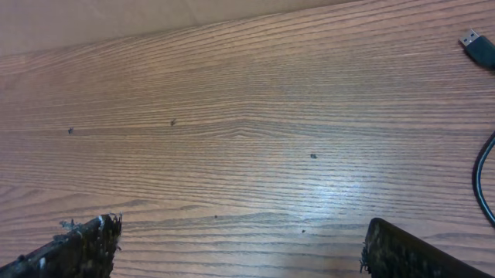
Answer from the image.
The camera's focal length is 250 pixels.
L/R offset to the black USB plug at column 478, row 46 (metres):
right 0.223
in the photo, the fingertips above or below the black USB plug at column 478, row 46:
below
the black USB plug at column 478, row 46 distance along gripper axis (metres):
0.184
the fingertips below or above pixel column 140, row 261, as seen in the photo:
above
